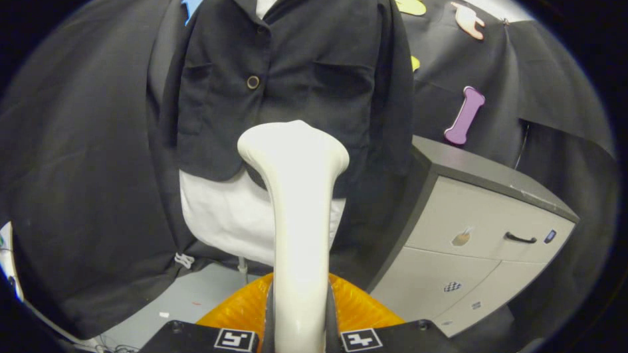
the spot at pixel 455,216 / the pale grey floor at 185,300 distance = 143 cm
camera-to-spot at pixel 453,223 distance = 29 cm
the spot at pixel 356,136 to the spot at pixel 197,265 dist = 148 cm
depth order the pale grey floor at 185,300 vs the spot at pixel 197,265 - farther = the spot at pixel 197,265
